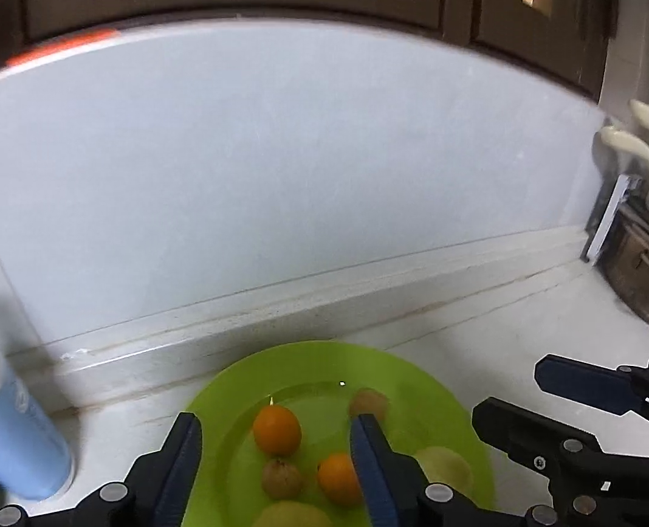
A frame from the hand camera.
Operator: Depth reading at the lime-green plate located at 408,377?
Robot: Roughly 10.8 inches.
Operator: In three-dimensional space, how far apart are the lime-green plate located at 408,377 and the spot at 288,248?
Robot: 5.3 inches
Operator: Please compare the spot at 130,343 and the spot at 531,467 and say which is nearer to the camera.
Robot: Looks like the spot at 531,467.
